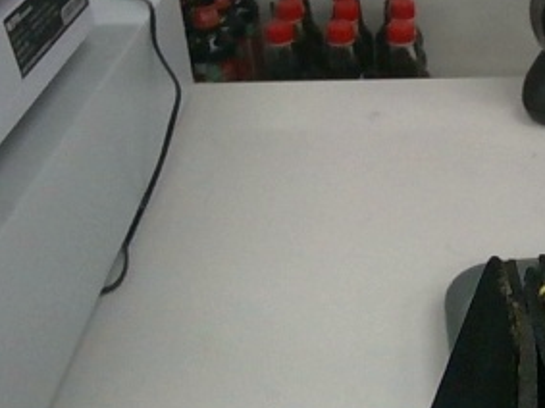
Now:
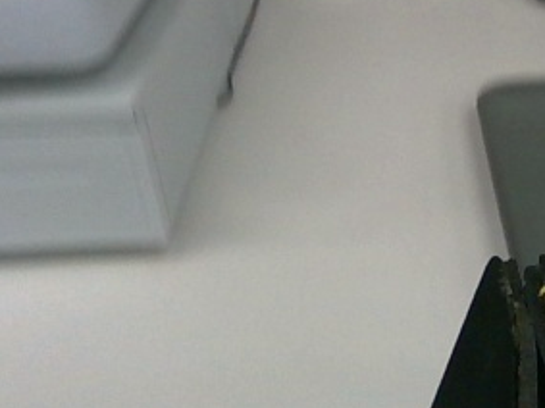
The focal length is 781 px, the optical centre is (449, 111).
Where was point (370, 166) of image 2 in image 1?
[296, 404]
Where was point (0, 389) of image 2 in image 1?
out of view
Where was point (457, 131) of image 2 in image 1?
[419, 338]
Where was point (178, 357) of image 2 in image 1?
out of view
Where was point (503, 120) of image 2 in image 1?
hidden
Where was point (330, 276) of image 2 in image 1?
out of view
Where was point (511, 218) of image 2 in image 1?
out of view
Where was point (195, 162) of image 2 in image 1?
out of view
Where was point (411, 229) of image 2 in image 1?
out of view
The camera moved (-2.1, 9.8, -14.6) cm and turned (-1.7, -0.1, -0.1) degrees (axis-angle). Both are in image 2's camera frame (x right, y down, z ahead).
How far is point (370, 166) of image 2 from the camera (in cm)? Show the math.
Match in image 1: (296, 404)
Lens distortion: small
Corrected for the turn = (296, 404) rotated by (1.7, 0.1, 0.1) degrees = (299, 377)
Disparity in y = 377 − 166 = 211 px
Pixels from centre = 377 − 111 = 266 px
Depth = (focal length × move down − pixels from centre × move ahead) / disparity = (781 × 9.8 − 266 × (-14.6)) / 211 = (7653.8 − (-3883.6)) / 211 = 11537.4 / 211 = 54.7 cm
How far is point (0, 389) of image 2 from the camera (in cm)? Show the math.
Match in image 1: out of view, so can't triangulate
Depth by eye ≈ 37.8 cm
